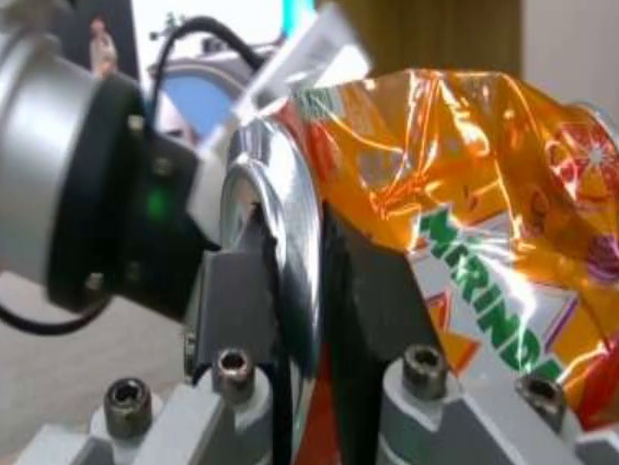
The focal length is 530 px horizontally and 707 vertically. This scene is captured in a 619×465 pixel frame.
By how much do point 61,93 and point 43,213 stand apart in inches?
1.35

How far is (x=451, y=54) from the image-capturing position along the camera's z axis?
747 mm

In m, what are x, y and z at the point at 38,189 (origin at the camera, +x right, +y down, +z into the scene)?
(-0.098, -0.012, 0.184)

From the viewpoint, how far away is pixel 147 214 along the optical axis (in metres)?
0.21

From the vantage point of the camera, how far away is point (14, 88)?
0.18 metres

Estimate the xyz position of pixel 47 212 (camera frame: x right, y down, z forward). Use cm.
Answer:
(-9.6, -0.6, 18.6)

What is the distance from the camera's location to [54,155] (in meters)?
0.18

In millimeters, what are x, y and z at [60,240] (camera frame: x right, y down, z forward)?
(-93, 2, 190)

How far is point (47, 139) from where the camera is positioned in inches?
7.27

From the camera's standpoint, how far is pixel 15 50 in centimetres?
18.4

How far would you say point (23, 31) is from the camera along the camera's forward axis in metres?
0.19

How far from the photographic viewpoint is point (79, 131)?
19.0 centimetres

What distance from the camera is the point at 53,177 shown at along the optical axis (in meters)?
0.18
